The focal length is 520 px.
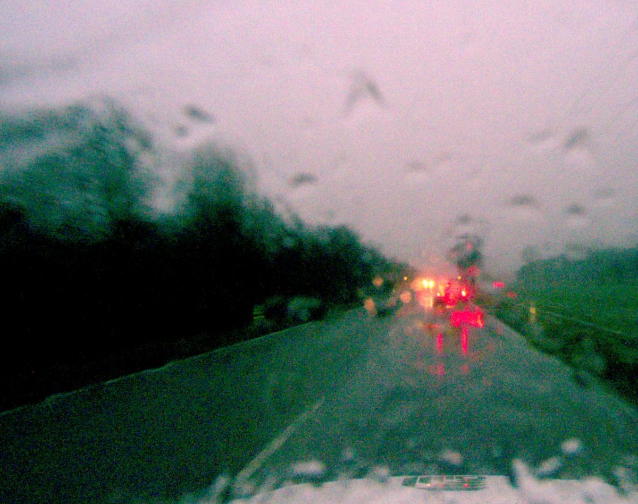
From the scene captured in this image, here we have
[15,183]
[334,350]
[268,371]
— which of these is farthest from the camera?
[15,183]

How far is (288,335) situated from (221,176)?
11.0 meters

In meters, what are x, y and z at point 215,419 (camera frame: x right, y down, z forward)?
(-1.15, 1.96, 6.43)

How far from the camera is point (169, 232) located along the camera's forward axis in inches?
883

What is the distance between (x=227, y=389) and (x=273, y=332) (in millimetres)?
9742

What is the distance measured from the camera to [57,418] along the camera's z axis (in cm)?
703

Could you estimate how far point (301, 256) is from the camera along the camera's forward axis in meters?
37.8

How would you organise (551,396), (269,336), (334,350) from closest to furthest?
(551,396)
(334,350)
(269,336)

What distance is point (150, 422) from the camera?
6427mm

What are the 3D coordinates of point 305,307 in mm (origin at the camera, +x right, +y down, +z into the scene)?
(-615, 3762, 36207)

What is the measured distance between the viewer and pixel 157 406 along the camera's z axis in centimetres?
717

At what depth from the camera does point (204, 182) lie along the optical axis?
23.7 metres

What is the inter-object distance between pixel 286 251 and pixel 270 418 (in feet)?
96.2

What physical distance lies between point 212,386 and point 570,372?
5.83 meters

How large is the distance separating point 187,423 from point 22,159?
10239mm

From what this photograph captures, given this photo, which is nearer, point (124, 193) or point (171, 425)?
point (171, 425)

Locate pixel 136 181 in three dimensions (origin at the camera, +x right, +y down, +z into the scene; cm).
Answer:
(-718, -282, 2395)

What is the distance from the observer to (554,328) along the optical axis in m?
13.9

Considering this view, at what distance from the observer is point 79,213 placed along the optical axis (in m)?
19.0

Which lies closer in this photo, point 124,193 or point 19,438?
point 19,438

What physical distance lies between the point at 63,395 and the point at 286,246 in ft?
88.6

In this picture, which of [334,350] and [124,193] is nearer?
[334,350]

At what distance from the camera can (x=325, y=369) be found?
9618mm
